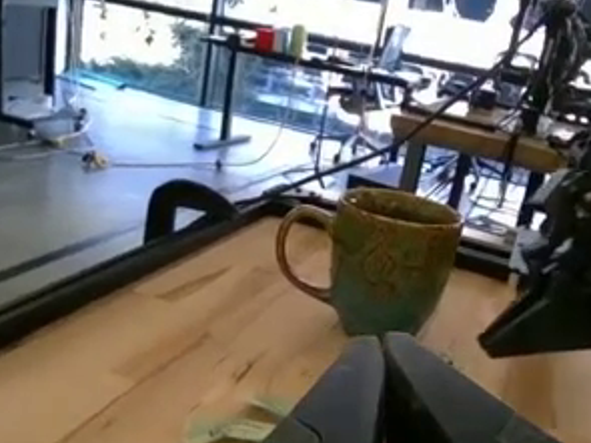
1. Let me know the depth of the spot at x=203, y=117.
Maybe 490.3 centimetres.
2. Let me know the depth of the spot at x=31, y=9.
Maybe 457.7 centimetres.
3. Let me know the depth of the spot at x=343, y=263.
Maybe 51.1 centimetres.
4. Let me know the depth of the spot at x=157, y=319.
Maybe 51.6 centimetres.
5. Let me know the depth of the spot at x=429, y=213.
Maybe 55.4 centimetres.
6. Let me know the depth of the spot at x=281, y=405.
Maybe 42.1 centimetres.
